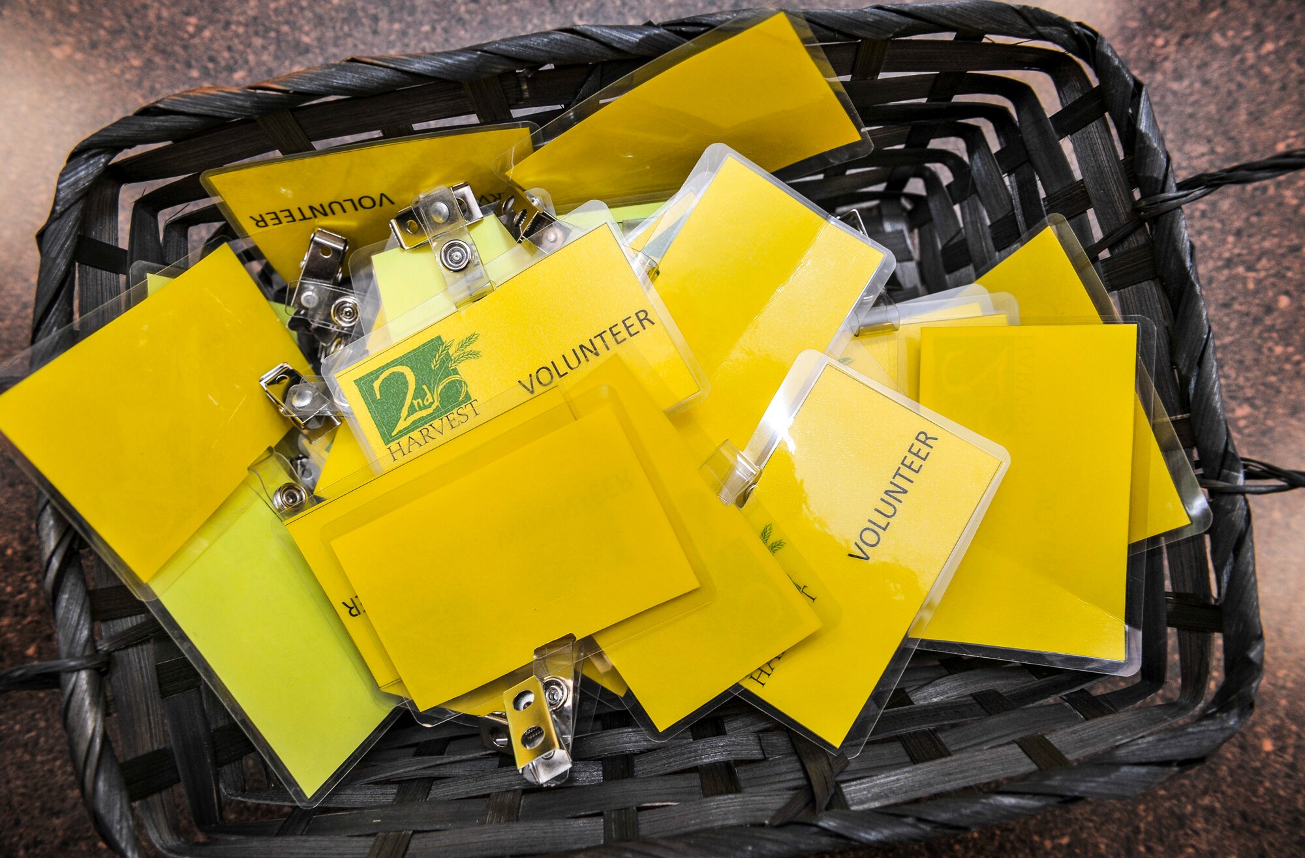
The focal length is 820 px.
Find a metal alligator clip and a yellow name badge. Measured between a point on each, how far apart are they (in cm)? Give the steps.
Metal alligator clip: at (323, 293), depth ~ 23.3 cm
Yellow name badge: at (860, 536), depth ~ 21.8 cm
Difference across the image ~ 16.4 cm
Depth difference = 23.3 - 21.8 = 1.5 cm
Distance = sqrt(difference across the image**2 + depth difference**2) = sqrt(16.4**2 + 1.5**2) = 16.5 cm
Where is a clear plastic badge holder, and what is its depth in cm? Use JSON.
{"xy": [429, 486], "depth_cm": 20.6}
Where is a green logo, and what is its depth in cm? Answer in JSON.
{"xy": [417, 386], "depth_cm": 21.2}
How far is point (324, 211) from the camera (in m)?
0.23
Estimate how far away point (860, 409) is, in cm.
22.1
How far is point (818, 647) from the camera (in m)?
0.22
